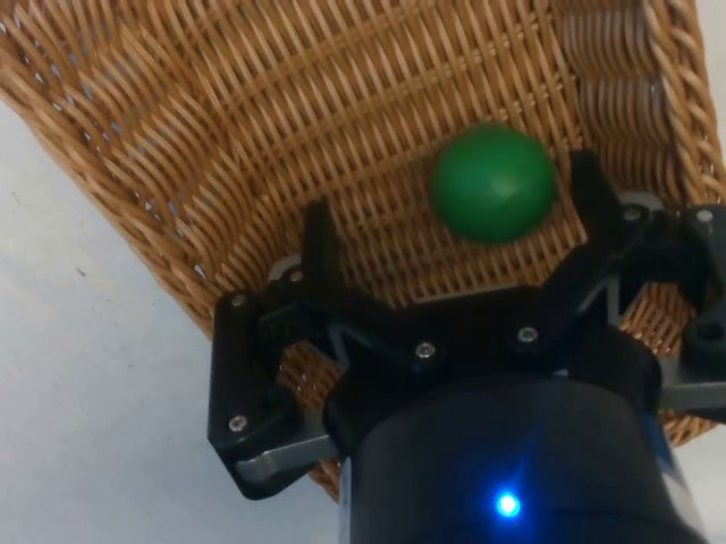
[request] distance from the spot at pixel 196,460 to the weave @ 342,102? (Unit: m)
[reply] About 0.245 metres.
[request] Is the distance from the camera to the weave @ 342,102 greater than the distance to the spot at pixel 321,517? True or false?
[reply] false
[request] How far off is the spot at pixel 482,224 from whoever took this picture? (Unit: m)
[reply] Depth: 0.245 metres.
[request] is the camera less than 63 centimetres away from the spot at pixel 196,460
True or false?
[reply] true
